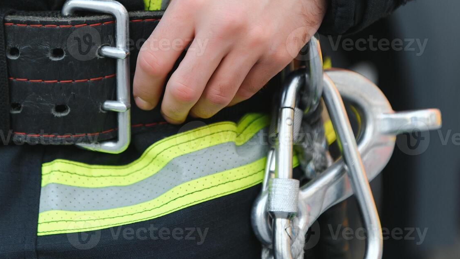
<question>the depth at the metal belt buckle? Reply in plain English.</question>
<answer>Looks like 594 millimeters.</answer>
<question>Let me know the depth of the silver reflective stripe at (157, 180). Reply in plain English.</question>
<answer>The depth is 605 millimeters.</answer>
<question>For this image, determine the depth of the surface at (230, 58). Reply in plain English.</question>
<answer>About 574 millimeters from the camera.</answer>
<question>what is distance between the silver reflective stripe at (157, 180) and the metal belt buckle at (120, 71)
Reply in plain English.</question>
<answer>My estimate is 79 millimeters.</answer>
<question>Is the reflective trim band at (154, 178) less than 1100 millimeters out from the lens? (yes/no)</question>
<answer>Yes</answer>
